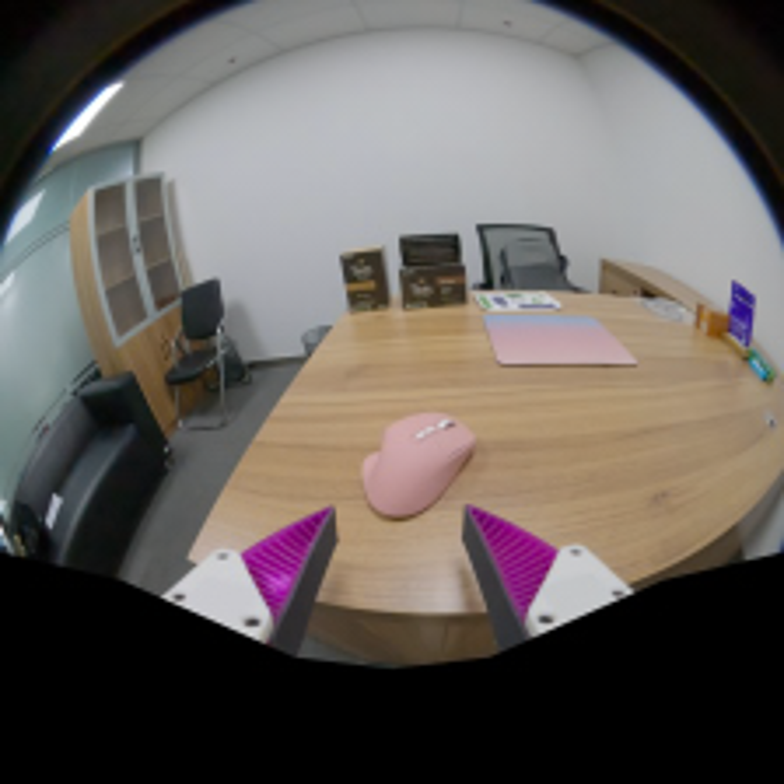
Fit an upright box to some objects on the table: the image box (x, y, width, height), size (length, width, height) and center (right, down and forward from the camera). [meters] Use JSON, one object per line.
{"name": "pink computer mouse", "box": [364, 413, 112, 105], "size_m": [0.113, 0.069, 0.040], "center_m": [0.024, 0.064, 0.274]}

